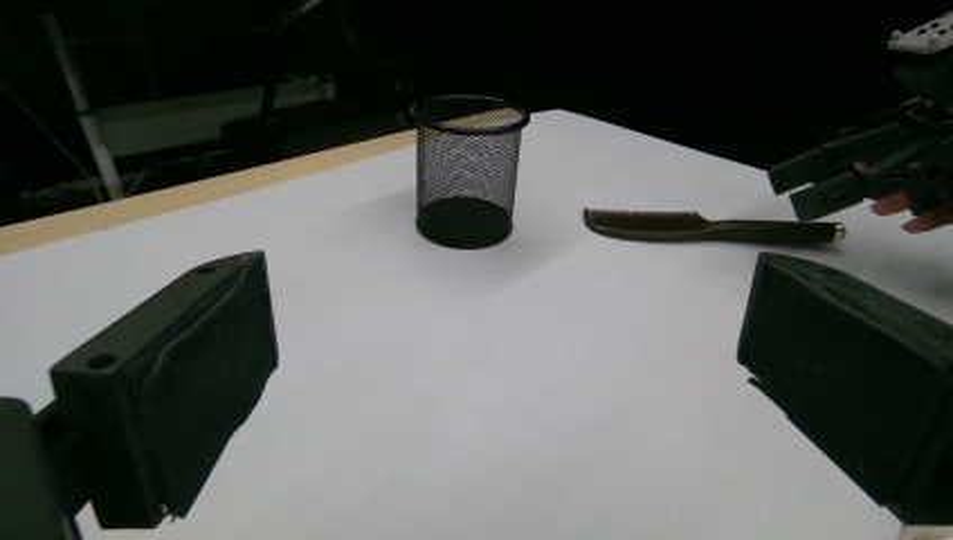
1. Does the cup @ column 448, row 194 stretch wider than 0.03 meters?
yes
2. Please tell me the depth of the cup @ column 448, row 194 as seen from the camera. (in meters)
0.367 meters
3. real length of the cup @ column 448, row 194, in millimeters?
127 millimeters
